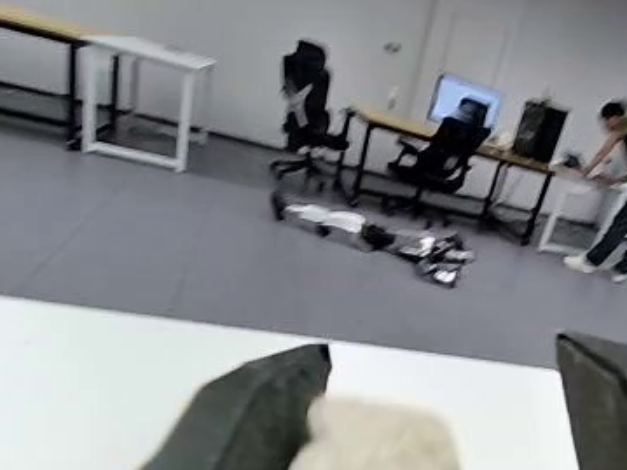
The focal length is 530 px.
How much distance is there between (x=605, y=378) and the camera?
0.067m

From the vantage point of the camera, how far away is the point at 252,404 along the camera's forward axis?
68 millimetres

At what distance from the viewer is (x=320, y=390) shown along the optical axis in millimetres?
88

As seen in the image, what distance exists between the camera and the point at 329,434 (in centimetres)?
7.6

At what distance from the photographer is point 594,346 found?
0.077m

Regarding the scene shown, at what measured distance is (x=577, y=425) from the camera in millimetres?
78
